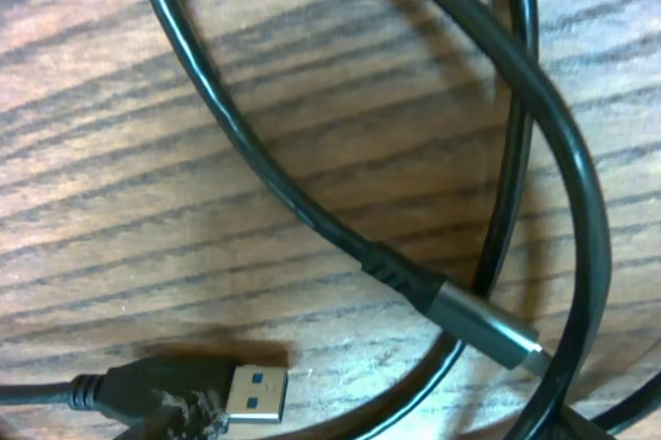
<question>How far away does the small USB plug near (260,382) sit from the point where this was shot? I need it in cm. Round it. Tell me briefly.</question>
<answer>I'd estimate 11 centimeters.</answer>
